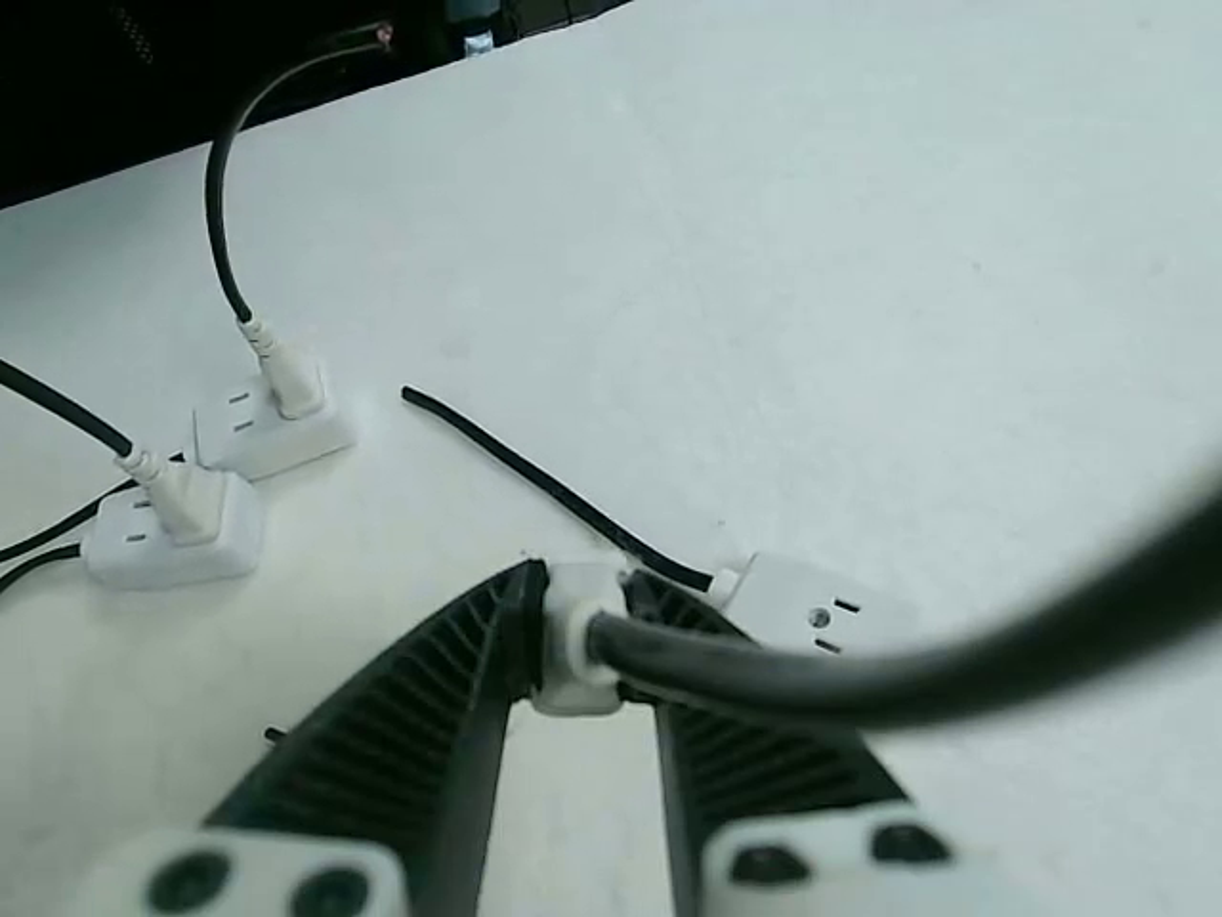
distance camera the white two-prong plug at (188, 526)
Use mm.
about 255 millimetres
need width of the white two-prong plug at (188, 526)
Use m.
about 0.051 metres
